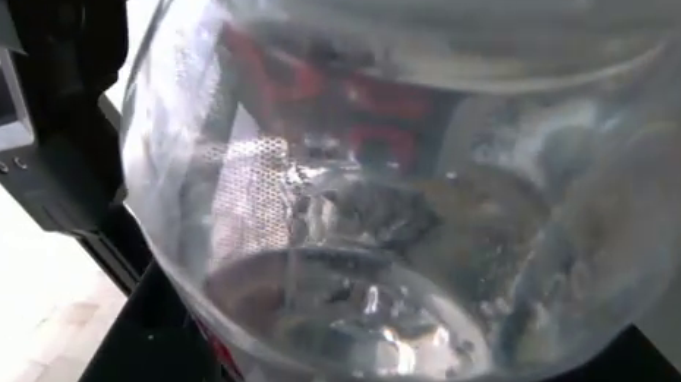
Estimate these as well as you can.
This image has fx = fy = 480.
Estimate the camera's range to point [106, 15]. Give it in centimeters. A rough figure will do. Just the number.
21

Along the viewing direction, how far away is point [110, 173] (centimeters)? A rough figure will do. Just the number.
27

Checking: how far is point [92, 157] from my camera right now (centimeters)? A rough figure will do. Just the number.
26

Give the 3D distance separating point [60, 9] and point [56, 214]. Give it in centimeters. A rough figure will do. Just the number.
14

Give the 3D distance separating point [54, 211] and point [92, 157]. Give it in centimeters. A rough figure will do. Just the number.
5

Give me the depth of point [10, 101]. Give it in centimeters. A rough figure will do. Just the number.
24

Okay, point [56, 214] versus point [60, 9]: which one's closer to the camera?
point [60, 9]

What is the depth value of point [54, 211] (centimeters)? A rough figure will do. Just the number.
28

